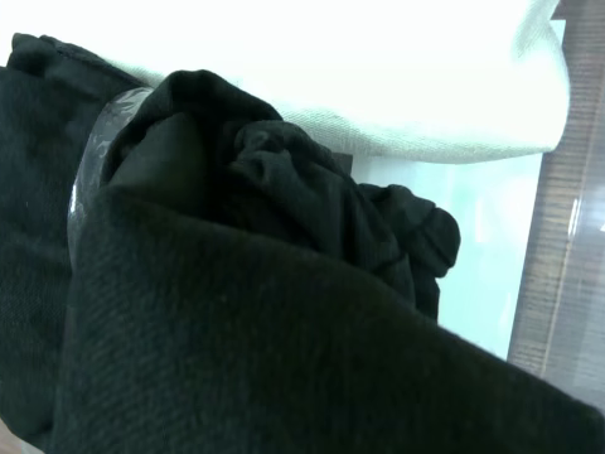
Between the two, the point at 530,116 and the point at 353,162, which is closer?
the point at 530,116

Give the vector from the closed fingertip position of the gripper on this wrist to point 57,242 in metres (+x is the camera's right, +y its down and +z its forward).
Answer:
(-0.055, -0.031, 0.003)

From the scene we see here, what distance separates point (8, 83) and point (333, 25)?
89 mm

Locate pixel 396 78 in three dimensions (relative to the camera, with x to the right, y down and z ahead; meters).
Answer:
(0.024, -0.038, 0.107)

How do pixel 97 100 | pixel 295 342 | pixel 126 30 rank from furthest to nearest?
pixel 126 30
pixel 97 100
pixel 295 342

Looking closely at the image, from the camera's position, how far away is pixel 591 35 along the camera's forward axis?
0.148 m

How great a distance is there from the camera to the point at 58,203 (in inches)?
3.83

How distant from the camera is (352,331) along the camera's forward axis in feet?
0.185

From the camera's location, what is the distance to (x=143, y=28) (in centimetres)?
13.0

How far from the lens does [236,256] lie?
0.197 ft

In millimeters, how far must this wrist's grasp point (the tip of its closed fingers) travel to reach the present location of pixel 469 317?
95

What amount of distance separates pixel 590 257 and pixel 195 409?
153 millimetres

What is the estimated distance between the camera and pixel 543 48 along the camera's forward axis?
10.2 centimetres

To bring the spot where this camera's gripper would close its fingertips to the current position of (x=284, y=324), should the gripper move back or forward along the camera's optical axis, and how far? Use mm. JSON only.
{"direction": "back", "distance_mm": 39}

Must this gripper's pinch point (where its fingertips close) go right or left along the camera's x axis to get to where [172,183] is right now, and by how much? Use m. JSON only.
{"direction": "left", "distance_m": 0.018}

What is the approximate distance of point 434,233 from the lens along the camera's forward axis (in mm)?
108

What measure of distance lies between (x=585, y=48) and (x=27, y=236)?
189mm

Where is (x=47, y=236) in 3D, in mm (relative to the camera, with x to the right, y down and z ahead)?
(-64, 2, 98)

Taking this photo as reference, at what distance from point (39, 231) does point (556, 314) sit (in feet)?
0.560

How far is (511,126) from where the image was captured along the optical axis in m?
0.105

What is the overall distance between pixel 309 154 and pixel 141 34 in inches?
3.21

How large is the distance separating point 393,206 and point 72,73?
96 mm

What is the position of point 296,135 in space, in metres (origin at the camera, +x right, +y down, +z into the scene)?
(-0.001, -0.020, 0.088)

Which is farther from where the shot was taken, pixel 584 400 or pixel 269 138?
pixel 584 400

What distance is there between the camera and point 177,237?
2.35 inches

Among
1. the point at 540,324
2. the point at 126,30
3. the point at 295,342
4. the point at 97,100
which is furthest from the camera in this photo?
the point at 540,324
